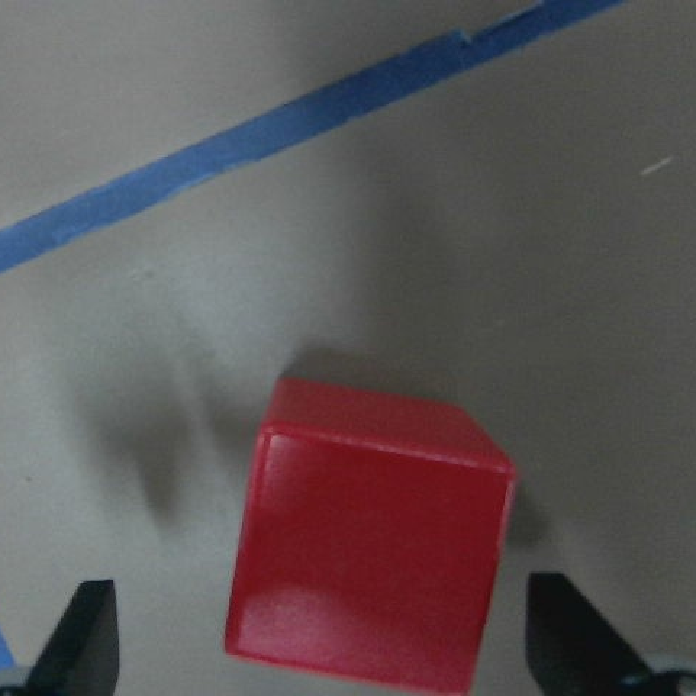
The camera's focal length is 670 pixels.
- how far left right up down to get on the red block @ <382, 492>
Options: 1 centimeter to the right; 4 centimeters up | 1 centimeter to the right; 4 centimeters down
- 1 centimeter to the right; 4 centimeters up
